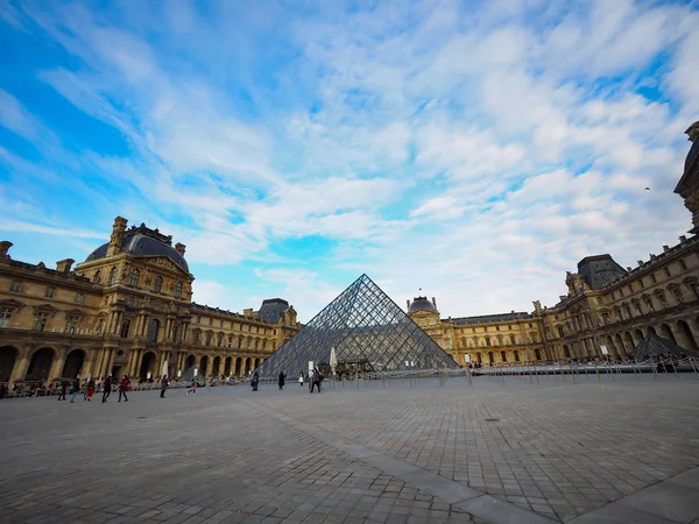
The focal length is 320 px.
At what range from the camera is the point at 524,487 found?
9.64ft

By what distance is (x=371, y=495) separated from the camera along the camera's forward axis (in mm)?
2916

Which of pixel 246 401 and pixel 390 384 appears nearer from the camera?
pixel 246 401

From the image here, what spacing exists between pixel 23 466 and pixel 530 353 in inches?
2849

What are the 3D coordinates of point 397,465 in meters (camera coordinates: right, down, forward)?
(0.57, 2.39, 3.75)

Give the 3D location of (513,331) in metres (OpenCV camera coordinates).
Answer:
(33.72, 14.28, 65.56)

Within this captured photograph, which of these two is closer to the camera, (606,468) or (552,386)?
(606,468)

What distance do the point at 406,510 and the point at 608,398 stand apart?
9.00 m

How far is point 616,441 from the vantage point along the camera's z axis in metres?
4.31

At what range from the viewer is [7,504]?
2982mm

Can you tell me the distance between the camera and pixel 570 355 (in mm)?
52406

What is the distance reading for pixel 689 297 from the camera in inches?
1096

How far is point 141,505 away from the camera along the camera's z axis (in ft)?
9.45

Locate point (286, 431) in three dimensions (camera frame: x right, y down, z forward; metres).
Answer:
(-1.26, 3.37, 6.33)

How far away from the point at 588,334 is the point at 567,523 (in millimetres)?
52961

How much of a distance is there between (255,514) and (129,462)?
291 cm

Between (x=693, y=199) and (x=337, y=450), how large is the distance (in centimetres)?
3251

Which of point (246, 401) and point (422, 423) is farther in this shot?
point (246, 401)

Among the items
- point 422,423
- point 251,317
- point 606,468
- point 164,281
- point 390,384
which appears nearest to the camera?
point 606,468

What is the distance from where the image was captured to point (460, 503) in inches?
103

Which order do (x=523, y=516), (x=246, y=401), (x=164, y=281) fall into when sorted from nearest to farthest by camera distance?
(x=523, y=516) → (x=246, y=401) → (x=164, y=281)

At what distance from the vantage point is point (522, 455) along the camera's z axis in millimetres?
3918

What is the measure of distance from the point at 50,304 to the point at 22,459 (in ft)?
114
